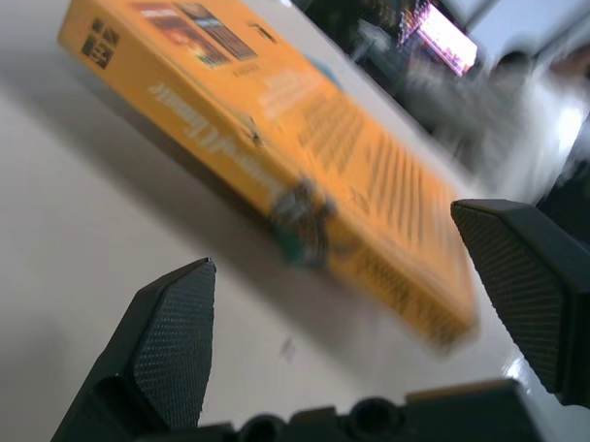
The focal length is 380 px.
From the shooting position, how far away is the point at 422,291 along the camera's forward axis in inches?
6.67

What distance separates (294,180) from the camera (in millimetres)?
160

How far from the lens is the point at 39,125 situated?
5.74 inches

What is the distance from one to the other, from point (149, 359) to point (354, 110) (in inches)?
10.37

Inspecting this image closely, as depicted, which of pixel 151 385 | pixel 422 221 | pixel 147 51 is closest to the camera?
pixel 151 385

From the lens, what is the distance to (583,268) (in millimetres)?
64

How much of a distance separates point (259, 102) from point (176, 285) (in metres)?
0.12

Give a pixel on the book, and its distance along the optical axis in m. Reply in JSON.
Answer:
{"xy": [305, 138], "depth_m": 0.193}

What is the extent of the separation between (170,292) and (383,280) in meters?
0.11

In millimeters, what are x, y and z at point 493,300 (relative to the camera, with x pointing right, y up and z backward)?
(48, -20, -93)

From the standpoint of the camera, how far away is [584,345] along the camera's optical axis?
64mm

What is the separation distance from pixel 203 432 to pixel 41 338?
0.09 metres

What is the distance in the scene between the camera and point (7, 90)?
0.14 metres

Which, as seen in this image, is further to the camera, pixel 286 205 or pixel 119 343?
pixel 286 205

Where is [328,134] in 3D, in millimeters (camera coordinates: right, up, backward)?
(19, 50, -221)

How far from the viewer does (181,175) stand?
0.19 m

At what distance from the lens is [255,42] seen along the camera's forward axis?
0.24 m

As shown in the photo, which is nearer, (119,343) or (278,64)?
(119,343)
